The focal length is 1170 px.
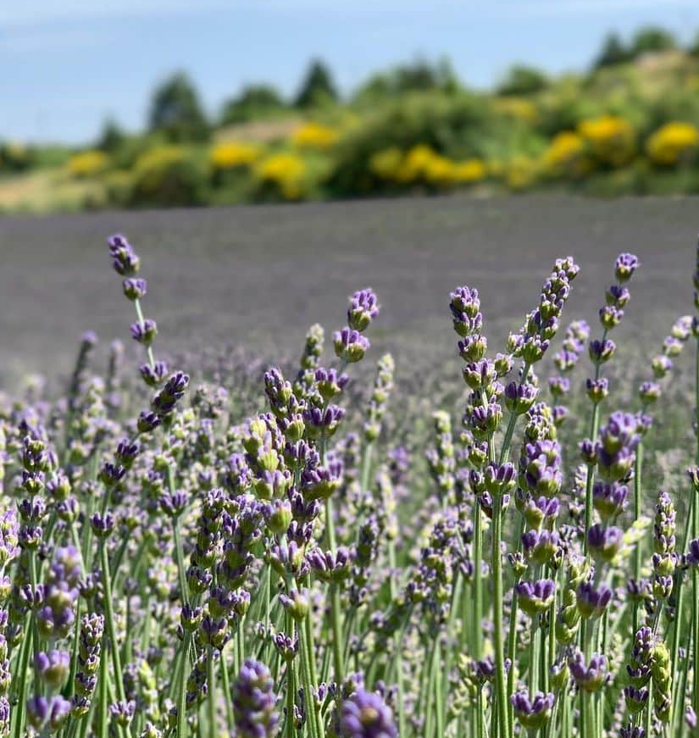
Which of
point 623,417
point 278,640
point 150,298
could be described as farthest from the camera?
point 150,298

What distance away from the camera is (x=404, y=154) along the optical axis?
1668 cm

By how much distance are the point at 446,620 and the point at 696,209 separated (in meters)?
1.90

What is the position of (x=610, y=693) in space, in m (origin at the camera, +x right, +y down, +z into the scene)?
(0.51, 0.63, 2.27)

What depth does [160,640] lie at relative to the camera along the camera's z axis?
2.25 metres

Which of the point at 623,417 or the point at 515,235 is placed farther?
the point at 515,235

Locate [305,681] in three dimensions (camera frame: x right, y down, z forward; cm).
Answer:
(-5, 35, 133)

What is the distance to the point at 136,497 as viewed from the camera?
8.05 ft

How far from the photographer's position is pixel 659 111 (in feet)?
47.9

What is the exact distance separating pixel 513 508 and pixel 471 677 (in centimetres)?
73

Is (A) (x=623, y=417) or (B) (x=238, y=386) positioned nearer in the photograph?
(A) (x=623, y=417)

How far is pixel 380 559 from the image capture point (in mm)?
2593

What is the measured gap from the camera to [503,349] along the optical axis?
252 cm

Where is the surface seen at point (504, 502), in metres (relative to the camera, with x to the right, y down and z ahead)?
(0.23, 0.20, 1.73)

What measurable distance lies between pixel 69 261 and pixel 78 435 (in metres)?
5.13

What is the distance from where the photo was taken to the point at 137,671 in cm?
194

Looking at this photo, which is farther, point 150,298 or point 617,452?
point 150,298

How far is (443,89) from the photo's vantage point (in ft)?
71.4

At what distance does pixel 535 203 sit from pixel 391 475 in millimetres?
2341

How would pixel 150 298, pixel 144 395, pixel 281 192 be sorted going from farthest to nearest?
pixel 281 192 > pixel 150 298 > pixel 144 395

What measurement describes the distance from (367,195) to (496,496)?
1541cm

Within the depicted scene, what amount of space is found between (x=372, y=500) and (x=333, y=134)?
1789 cm

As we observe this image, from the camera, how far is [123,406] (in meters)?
3.81
